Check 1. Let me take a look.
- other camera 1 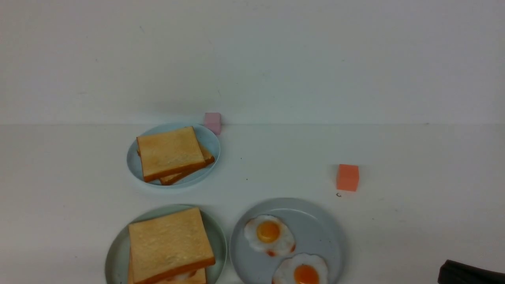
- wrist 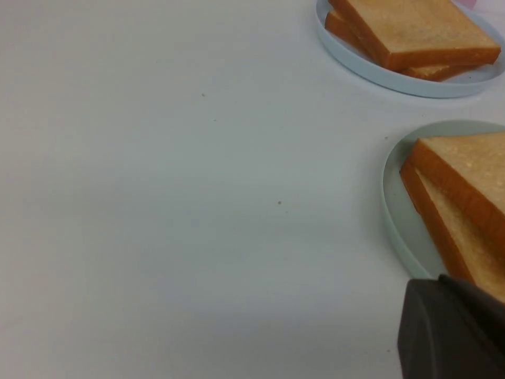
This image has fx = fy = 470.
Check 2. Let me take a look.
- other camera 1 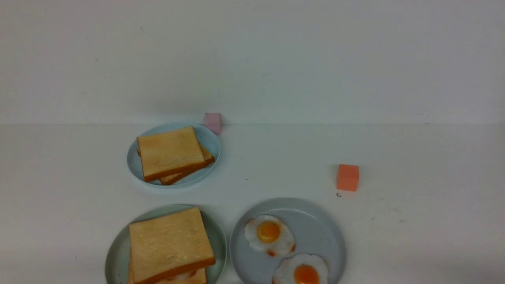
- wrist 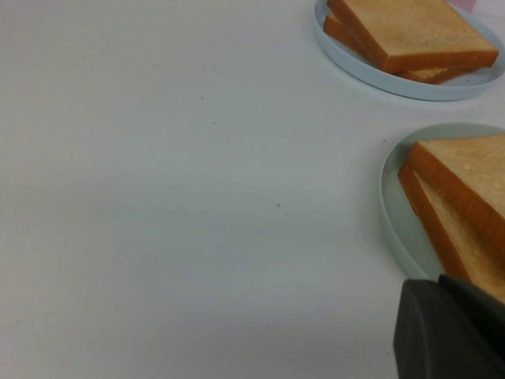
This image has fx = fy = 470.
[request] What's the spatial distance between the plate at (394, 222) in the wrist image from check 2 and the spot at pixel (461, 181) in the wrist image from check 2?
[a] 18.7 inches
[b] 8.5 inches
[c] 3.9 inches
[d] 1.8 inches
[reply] d
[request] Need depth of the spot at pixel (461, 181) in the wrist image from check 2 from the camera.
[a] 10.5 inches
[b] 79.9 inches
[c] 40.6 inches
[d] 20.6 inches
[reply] a
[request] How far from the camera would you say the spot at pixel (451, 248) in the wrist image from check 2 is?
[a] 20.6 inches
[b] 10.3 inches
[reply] b
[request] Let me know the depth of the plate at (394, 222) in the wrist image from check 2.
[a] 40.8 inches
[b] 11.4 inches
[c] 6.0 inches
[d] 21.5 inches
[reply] b
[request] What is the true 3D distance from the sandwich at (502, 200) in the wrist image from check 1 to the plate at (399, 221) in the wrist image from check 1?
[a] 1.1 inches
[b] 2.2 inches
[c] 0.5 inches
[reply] b
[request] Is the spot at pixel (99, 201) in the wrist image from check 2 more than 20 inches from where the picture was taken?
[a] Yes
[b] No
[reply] b
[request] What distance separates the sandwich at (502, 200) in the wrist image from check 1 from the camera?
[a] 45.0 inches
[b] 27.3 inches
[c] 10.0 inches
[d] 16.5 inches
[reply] c
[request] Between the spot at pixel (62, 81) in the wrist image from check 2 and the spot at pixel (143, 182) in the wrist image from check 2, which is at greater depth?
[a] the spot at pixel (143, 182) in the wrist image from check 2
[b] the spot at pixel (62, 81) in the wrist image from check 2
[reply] b
